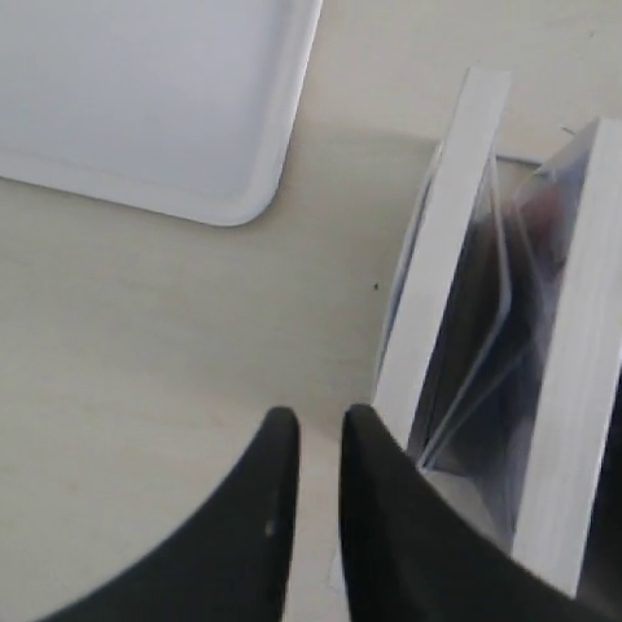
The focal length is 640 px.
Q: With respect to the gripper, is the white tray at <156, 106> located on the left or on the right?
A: left
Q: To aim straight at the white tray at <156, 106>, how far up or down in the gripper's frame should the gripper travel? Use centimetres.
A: up 3.6 cm
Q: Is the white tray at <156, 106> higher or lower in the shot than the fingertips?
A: higher
